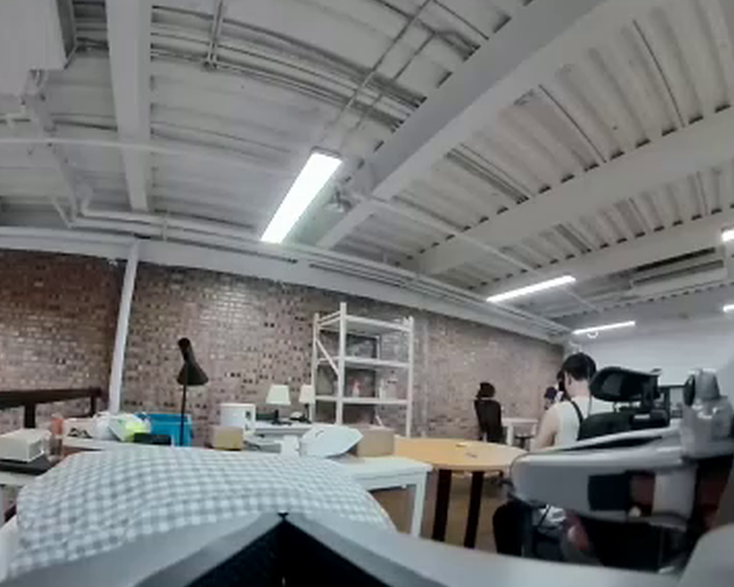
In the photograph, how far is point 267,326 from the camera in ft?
11.045

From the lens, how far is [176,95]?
1790 millimetres

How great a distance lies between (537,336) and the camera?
20.746 feet

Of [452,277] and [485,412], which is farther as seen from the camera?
[452,277]

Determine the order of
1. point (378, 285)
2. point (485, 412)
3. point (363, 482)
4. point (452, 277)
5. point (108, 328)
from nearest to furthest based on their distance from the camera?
point (363, 482)
point (108, 328)
point (485, 412)
point (378, 285)
point (452, 277)

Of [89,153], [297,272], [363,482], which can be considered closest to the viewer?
[363,482]

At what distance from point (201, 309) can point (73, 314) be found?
1.365 m

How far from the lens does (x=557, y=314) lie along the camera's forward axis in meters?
5.888

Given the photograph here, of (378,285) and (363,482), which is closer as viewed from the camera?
(363,482)

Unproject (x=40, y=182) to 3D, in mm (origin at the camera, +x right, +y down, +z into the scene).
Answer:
(-3056, -1346, 2040)

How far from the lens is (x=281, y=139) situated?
7.756 feet

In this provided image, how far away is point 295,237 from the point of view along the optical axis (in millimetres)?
3582

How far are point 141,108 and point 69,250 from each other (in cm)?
195.5

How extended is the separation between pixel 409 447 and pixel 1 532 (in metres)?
1.857

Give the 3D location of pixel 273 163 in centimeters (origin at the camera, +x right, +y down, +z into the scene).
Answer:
(-74.9, -114.4, 260.4)

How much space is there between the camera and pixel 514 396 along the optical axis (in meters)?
5.629

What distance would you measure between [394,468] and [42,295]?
3.559 m

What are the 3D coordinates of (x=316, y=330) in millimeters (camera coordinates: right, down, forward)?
(-569, 420, 3571)

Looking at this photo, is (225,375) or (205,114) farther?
(225,375)

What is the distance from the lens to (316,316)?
3.659 metres

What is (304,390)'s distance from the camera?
9.240 feet

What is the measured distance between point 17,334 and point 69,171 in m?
1.716

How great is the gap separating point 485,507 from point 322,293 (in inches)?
117.89
